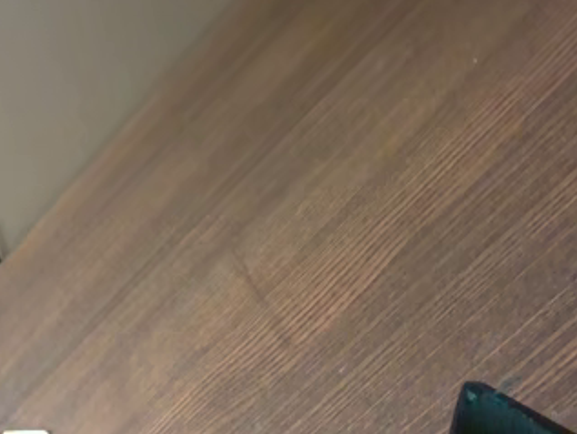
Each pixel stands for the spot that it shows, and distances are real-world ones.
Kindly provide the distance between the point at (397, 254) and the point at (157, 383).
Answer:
6.0 in.
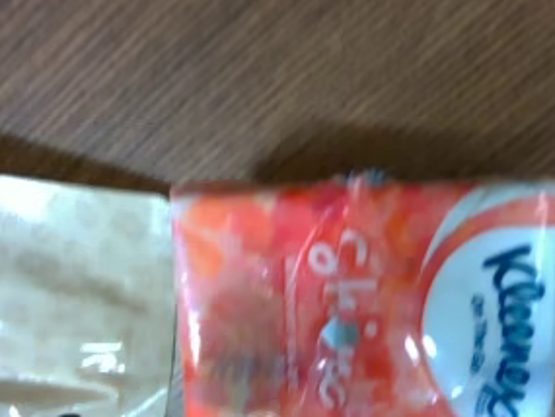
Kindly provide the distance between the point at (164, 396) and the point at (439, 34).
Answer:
4.2 in.
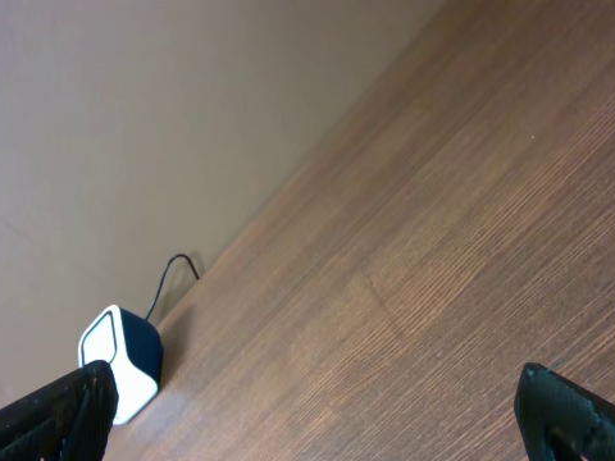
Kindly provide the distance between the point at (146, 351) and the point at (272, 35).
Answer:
17.5 in.
